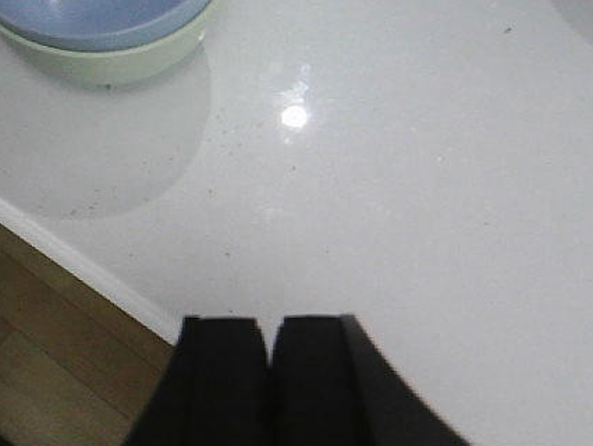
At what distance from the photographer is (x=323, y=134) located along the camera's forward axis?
1.247 ft

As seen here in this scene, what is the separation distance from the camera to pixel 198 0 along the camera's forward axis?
32.2 centimetres

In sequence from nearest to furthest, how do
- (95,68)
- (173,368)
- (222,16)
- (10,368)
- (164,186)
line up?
(173,368) → (95,68) → (164,186) → (222,16) → (10,368)

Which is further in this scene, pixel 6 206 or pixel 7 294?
pixel 7 294

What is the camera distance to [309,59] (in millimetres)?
401

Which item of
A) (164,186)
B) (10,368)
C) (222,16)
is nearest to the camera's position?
(164,186)

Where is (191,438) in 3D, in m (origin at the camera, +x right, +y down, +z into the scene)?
(-0.013, 0.026, 0.083)

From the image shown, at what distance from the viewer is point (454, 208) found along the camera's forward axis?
370 millimetres

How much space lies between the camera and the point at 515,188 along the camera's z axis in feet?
1.245

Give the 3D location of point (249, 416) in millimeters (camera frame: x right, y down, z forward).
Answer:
(-6, 24, 88)

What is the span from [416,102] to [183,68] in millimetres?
136

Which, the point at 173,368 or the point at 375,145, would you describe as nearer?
the point at 173,368

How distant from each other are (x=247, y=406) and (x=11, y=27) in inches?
11.04

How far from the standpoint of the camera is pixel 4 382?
1114mm

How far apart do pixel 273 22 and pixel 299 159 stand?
0.096 m

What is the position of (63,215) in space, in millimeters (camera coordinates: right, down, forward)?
(-118, -4, 342)

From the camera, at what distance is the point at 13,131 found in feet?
1.176

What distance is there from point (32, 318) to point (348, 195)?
937mm

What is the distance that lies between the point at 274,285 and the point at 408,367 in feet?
0.241

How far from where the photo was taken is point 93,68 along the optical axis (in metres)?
0.329

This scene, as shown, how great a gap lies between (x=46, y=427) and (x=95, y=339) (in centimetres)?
15.1

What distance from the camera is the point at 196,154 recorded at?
1.200ft

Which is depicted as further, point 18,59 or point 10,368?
point 10,368
